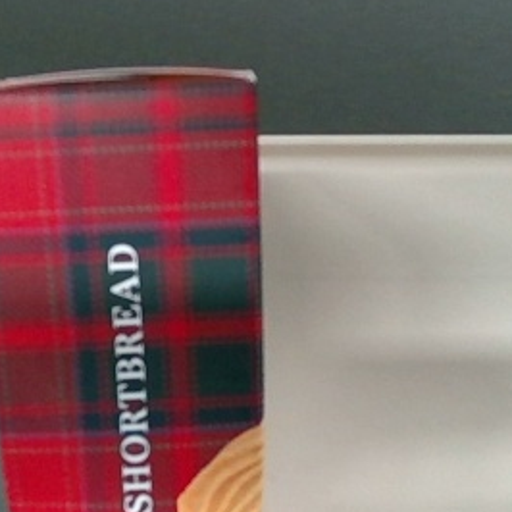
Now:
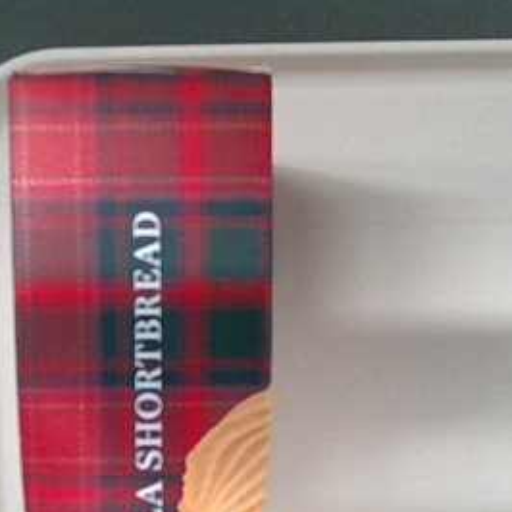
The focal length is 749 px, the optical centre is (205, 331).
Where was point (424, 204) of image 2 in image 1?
[443, 264]
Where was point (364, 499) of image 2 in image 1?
[390, 509]
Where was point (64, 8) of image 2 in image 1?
hidden
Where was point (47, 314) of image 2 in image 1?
moved
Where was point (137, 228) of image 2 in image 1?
moved
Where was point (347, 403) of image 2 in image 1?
[377, 428]
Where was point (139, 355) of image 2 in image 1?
moved
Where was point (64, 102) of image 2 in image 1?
moved
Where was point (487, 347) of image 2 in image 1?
[494, 383]
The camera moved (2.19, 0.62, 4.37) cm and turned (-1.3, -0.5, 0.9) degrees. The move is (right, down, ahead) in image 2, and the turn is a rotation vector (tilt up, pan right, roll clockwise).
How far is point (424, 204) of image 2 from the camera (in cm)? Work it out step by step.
Same point in image 1: (443, 264)
Lens distortion: small
Without the rotation = (443, 264) rotated by (1.3, 0.5, -0.9) degrees = (450, 243)
Shift in y = 243 - 204 = 39 px
Pixels from centre = 243 - 331 = -88 px
Depth = (focal length * move down - pixels from centre * move ahead) / shift = (749 * 0.62 - (-88) * 4.37) / 39 = (464.38 - (-384.56)) / 39 = 848.94 / 39 = 21.8 cm
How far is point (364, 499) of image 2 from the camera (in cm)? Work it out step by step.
Same point in image 1: (390, 509)
Lens distortion: small
Without the rotation = (390, 509) rotated by (1.3, 0.5, -0.9) degrees = (399, 489)
Shift in x = 399 - 364 = 35 px
Pixels from centre = 399 - 205 = 194 px
Depth = (focal length * move right - pixels from centre * move ahead) / shift = (749 * 2.19 - 194 * 4.37) / 35 = (1640.31 - 847.78) / 35 = 792.53 / 35 = 22.6 cm
